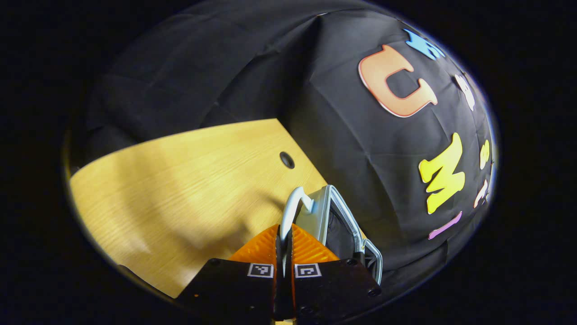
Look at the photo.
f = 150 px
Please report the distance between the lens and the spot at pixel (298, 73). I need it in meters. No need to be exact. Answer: 0.35
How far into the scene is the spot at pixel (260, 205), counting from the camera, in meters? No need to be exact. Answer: 0.19
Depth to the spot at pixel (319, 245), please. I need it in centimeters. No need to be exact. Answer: 9
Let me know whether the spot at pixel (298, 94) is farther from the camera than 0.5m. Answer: no
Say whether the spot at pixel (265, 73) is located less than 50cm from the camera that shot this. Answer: yes
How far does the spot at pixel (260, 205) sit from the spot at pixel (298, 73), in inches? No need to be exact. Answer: 16
